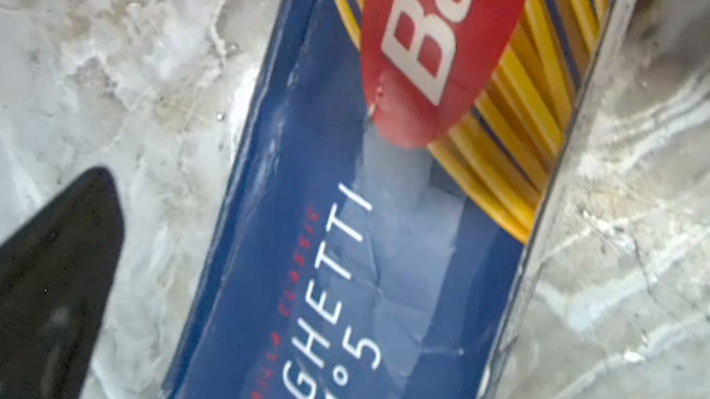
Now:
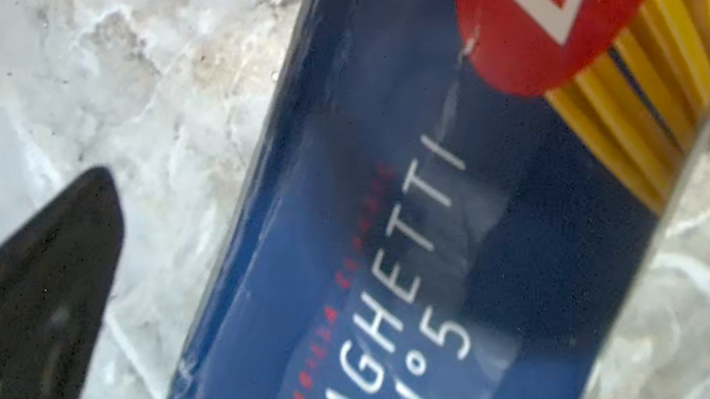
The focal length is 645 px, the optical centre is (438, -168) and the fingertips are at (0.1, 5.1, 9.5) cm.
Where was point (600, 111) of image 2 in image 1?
[470, 160]
